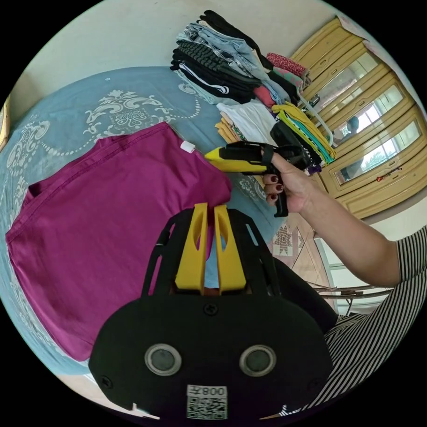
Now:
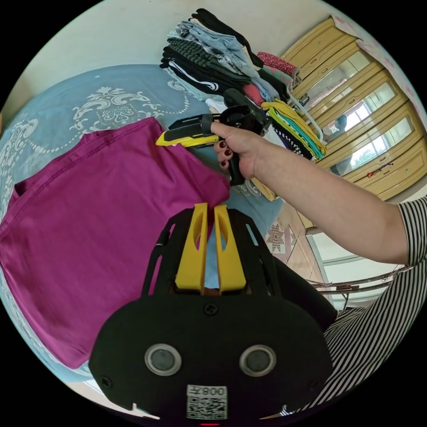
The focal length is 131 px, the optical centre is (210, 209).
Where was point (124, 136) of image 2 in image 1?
[139, 141]
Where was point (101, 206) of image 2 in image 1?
[117, 209]
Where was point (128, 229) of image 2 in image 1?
[143, 231]
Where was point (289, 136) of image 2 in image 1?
[299, 139]
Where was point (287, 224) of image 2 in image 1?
[295, 227]
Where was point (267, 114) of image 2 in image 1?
[278, 117]
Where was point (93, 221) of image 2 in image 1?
[110, 222]
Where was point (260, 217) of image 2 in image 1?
[267, 221]
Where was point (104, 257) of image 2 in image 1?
[120, 256]
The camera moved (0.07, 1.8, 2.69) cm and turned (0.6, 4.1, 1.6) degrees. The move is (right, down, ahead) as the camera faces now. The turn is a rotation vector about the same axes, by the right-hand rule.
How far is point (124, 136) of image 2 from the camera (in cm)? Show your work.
Same point in image 1: (139, 141)
Lens distortion: too large to triangulate
Depth: about 35.0 cm
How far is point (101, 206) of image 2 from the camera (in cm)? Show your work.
Same point in image 1: (117, 209)
Lens distortion: too large to triangulate
Depth: about 28.1 cm
